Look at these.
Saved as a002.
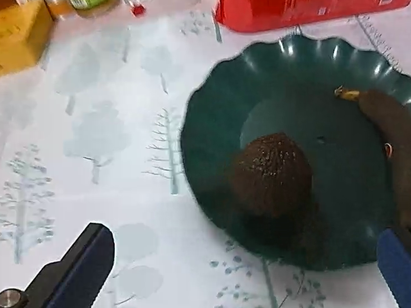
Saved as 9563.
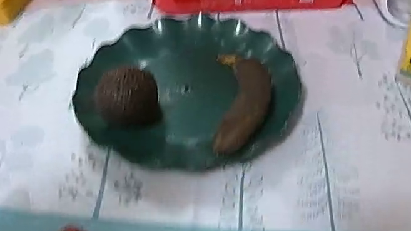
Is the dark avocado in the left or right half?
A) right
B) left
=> B)
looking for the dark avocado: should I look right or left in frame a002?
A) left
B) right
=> B)
